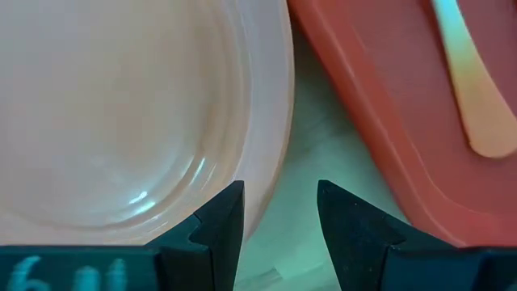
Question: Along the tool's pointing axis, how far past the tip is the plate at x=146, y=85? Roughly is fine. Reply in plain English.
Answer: Looks like 0.04 metres.

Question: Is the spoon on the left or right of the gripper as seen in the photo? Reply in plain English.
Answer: I'm going with right.

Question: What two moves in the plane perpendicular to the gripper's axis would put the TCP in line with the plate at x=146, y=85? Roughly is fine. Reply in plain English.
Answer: You'd move 0.07 metres to the left and 0.04 metres up.

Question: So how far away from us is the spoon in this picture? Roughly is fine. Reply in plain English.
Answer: The depth is 0.12 metres.

